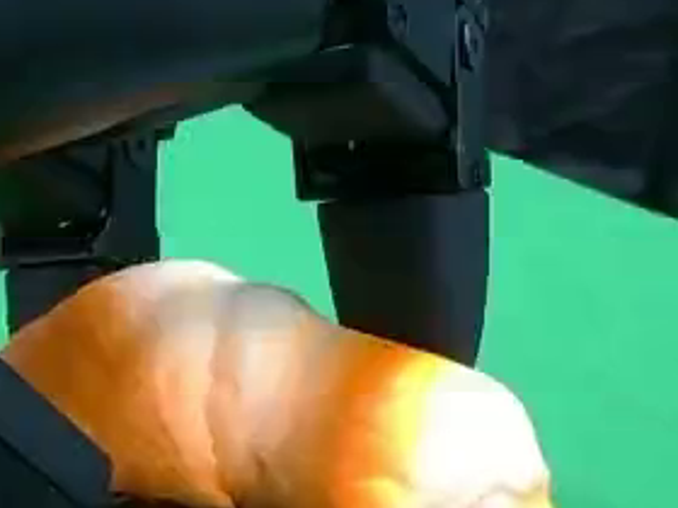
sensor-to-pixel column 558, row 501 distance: 302 millimetres
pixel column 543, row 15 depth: 978 millimetres
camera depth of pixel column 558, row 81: 995 millimetres
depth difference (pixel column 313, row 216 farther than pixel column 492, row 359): 102 millimetres
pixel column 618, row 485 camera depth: 314 millimetres
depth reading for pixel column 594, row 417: 348 millimetres
